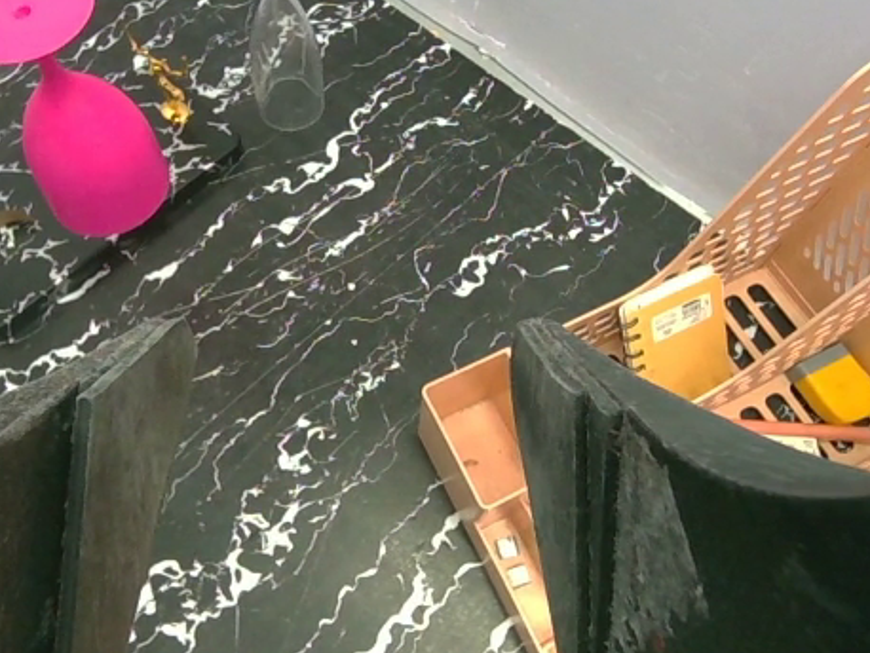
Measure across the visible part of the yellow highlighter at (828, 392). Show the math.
Physical span ≈ 4.7 cm
Endpoints: (811, 407), (860, 368)
Span in pixels = √((860 − 811)² + (407 − 368)²) = 63 px
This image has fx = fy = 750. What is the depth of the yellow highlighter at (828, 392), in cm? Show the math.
Distance from the camera = focal length × physical span ÷ span in pixels = 750 × 4.7 ÷ 63 = 56.0 cm
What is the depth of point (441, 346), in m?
0.58
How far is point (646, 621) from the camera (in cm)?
8.4
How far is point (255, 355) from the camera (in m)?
0.58
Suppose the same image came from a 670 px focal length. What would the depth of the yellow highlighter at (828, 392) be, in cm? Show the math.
Distance from the camera = focal length × physical span ÷ span in pixels = 670 × 4.7 ÷ 63 = 50.0 cm
